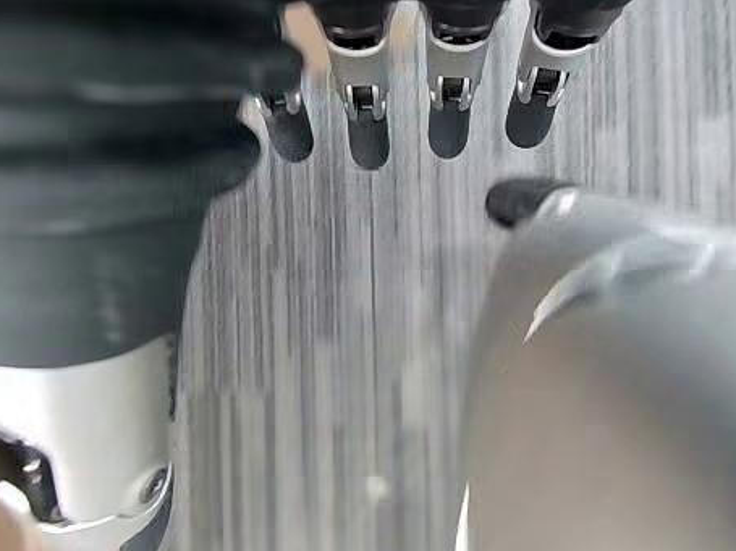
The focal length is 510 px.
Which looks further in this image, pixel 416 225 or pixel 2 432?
pixel 416 225

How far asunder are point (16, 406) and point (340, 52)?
4.48 inches

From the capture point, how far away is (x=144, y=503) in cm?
8.3

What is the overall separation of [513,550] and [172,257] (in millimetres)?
119

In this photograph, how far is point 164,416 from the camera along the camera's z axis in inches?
3.16

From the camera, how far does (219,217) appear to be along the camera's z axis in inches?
24.35

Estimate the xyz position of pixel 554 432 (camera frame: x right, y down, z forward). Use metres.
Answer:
(0.050, 0.042, 0.139)

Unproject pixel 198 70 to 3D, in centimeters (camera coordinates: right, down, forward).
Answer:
(-1.9, -2.3, 5.6)

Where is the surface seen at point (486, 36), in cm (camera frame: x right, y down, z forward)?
(3.1, -6.3, 13.4)

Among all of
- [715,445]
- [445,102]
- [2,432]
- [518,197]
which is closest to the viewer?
[2,432]

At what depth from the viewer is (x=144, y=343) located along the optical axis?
68 millimetres

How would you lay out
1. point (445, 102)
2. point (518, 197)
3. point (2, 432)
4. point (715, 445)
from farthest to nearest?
point (518, 197) > point (445, 102) > point (715, 445) > point (2, 432)

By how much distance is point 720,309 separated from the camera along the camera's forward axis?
0.465 feet

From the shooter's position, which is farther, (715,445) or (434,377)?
(434,377)

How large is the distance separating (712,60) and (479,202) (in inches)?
10.56

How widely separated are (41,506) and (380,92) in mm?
139

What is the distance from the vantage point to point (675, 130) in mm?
527

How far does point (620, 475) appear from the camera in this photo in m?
0.12

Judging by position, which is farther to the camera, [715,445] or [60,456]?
[715,445]

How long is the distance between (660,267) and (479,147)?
1.387 ft

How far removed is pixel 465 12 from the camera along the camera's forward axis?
4.50 inches

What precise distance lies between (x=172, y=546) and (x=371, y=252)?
0.44m

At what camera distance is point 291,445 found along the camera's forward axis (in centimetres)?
60.2
